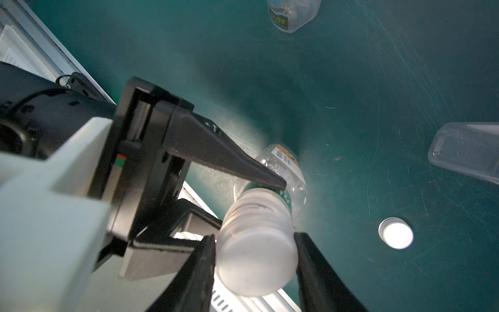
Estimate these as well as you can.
In standard image pixel coordinates, would the check x(the bottle at <291, 13>) < x(the small cap at <395, 232>) pass?
yes
To slide the small cap at <395, 232> toward the centre of the photo, which side of it should I push, right or left?
right
